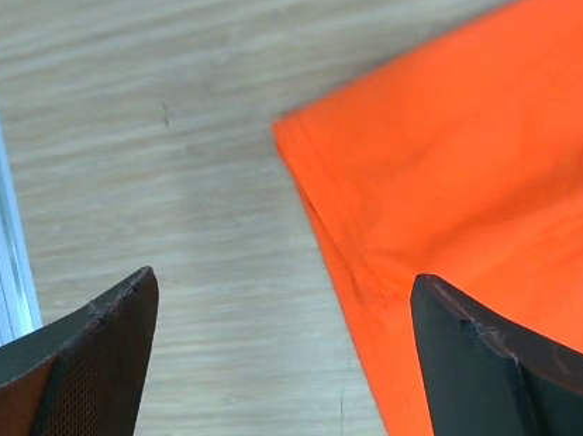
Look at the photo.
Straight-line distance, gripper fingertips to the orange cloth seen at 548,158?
17.0 centimetres

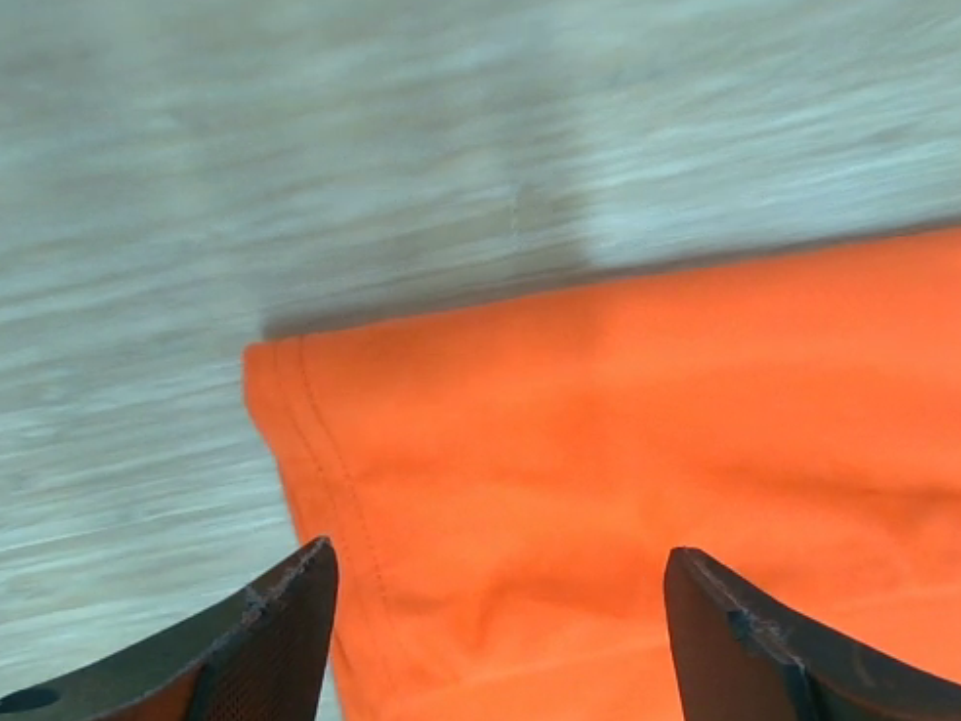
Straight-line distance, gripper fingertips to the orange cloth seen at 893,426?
13.5 centimetres

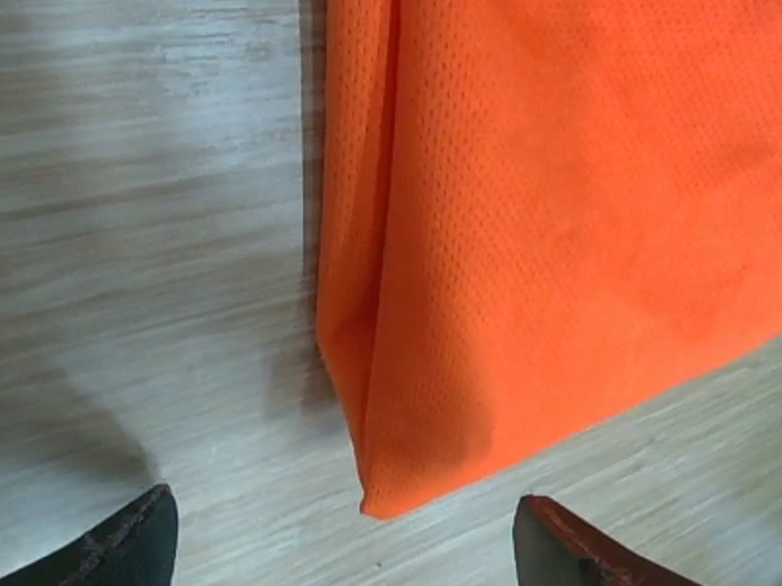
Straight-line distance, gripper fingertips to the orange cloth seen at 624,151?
8.5 centimetres

